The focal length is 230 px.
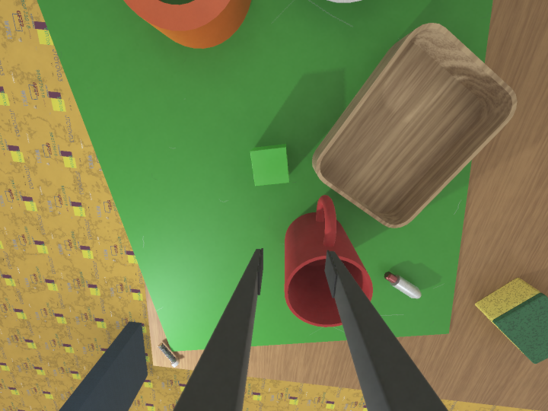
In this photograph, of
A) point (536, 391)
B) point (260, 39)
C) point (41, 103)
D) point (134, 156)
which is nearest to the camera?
point (260, 39)

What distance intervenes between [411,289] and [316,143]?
8.81 inches

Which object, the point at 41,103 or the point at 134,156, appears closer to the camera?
the point at 134,156

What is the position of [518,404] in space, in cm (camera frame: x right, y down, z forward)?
(40.5, 32.9, 38.7)

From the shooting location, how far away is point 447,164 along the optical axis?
0.243 meters

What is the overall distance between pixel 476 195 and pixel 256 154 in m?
0.263

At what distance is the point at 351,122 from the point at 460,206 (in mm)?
169

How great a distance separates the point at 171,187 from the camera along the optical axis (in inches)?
11.32

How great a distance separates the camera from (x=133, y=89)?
0.828 feet

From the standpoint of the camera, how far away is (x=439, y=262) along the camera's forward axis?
304 mm

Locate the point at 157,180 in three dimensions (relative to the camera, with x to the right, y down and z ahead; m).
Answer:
(-0.142, -0.031, 0.285)

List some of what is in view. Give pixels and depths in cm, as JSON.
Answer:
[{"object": "bolt", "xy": [169, 355], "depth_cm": 37.5}, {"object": "block", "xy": [269, 164], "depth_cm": 23.6}, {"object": "plug", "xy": [403, 285], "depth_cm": 30.0}, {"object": "mug", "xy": [312, 277], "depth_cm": 28.7}, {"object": "sponge", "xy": [520, 317], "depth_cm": 28.6}, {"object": "tray", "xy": [413, 125], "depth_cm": 24.9}]

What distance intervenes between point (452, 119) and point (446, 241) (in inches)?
5.78

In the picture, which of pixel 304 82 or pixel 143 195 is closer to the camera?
pixel 304 82

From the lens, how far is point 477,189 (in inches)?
10.75

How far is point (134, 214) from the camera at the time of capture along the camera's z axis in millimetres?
302

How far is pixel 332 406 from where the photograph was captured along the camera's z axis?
160.7 cm

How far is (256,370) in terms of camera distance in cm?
38.9
